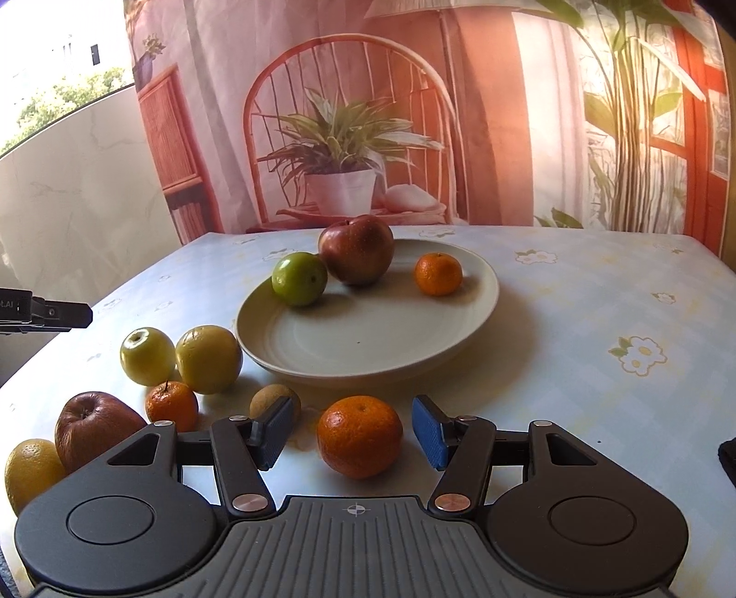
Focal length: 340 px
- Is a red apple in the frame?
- yes
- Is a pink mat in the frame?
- no
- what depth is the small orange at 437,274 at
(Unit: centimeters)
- 25.7 centimetres
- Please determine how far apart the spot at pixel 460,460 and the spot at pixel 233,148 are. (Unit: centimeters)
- 73.7 centimetres
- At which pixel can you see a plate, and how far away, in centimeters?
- 368,340, 24.2 centimetres
